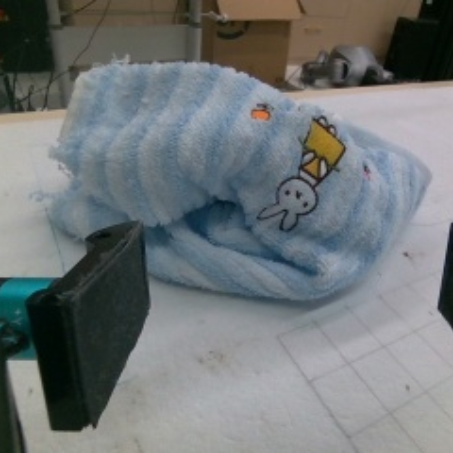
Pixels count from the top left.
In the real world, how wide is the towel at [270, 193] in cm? Roughly 9.6 centimetres
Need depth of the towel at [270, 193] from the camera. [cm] Roughly 17.9 centimetres
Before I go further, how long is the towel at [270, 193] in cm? Roughly 16.2 centimetres
